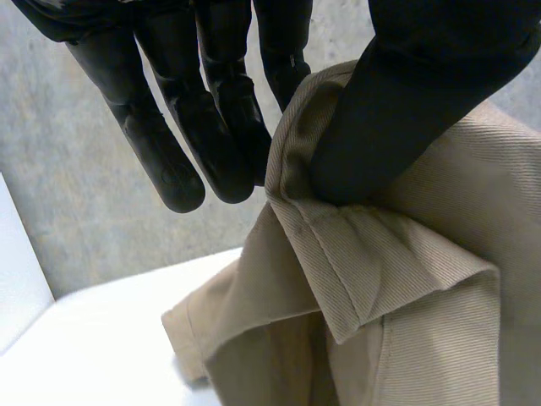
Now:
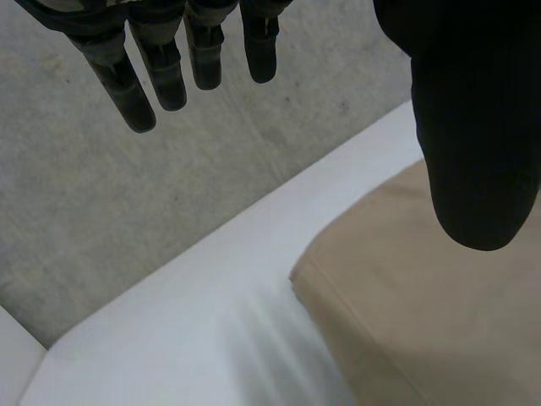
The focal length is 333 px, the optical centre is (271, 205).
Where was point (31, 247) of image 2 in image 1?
[75, 208]
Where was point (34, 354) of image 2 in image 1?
[43, 301]
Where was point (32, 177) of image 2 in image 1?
[97, 149]
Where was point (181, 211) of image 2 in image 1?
[211, 221]
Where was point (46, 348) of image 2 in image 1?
[55, 299]
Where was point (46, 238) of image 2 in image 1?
[90, 204]
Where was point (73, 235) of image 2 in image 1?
[112, 210]
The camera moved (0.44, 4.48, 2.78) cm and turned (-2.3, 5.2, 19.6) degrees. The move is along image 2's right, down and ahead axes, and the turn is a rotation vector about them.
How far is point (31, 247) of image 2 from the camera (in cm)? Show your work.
In image 1: (75, 208)
Lens distortion: small
Without the rotation = (75, 208) rotated by (2.3, -5.2, -19.6) degrees = (44, 269)
Disparity in y = 269 − 247 = 22 px
Pixels from centre = 269 − 205 = 64 px
Depth = (focal length × move down − pixels from centre × move ahead) ÷ disparity = (333 × 4.48 − 64 × 2.78) ÷ 22 = (1491.84 − 177.92) ÷ 22 = 1313.92 ÷ 22 = 59.7 cm
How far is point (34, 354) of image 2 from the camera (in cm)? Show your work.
In image 1: (43, 301)
Lens distortion: small
Without the rotation = (43, 301) rotated by (2.3, -5.2, -19.6) degrees = (47, 372)
Disparity in y = 372 − 354 = 18 px
Pixels from centre = 372 − 205 = 167 px
Depth = (focal length × move down − pixels from centre × move ahead) ÷ disparity = (333 × 4.48 − 167 × 2.78) ÷ 18 = (1491.84 − 464.26) ÷ 18 = 1027.58 ÷ 18 = 57.1 cm
